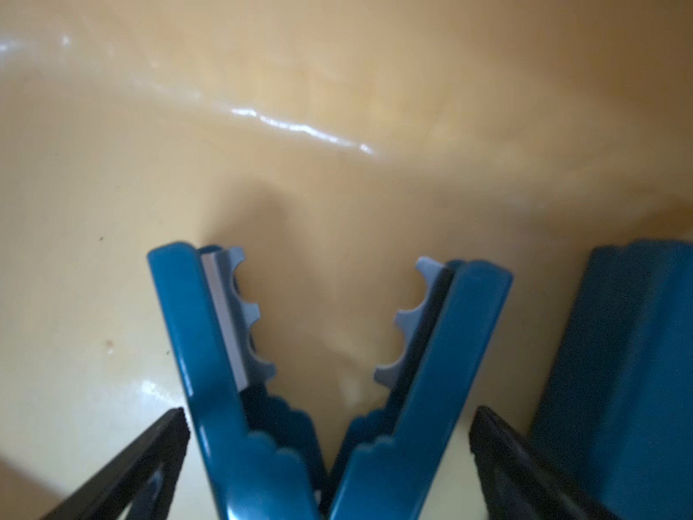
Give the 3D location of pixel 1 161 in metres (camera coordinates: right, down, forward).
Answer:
(-0.150, -0.040, 0.118)

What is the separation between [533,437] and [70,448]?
7.42 inches

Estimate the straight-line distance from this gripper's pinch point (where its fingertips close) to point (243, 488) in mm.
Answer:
30

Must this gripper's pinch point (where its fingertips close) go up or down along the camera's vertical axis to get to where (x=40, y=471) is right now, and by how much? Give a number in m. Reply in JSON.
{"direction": "down", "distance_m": 0.037}

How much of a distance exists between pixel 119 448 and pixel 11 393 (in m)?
0.056

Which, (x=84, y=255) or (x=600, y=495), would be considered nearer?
(x=600, y=495)

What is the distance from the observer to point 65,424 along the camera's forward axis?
12.0cm

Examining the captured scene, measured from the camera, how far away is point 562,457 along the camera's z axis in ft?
0.302

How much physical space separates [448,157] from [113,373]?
0.518ft

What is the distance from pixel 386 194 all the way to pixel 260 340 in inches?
2.87

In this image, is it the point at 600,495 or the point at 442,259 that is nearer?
the point at 600,495

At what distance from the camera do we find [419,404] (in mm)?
82

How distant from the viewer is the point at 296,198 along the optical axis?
0.372 feet

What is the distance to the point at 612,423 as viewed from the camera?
0.080 m

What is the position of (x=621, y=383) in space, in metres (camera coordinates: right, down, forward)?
(0.073, 0.030, 0.082)

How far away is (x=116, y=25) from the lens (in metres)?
0.107

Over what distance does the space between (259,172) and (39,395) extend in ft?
0.438

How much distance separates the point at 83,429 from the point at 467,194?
0.183 metres

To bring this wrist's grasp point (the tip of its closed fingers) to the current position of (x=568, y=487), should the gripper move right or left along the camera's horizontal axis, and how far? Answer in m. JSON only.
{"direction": "right", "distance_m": 0.054}

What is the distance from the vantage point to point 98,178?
113mm

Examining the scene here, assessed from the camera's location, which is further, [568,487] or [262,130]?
[262,130]

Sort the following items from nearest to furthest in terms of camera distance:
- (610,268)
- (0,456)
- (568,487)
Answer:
(568,487)
(610,268)
(0,456)

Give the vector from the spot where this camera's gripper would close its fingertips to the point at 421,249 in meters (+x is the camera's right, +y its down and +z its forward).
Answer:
(0.033, -0.054, 0.017)

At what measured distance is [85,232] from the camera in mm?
115

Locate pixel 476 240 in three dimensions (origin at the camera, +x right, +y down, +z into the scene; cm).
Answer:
(4.8, -0.7, 11.2)

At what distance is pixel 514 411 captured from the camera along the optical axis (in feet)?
0.369

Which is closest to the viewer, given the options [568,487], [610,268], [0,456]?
[568,487]
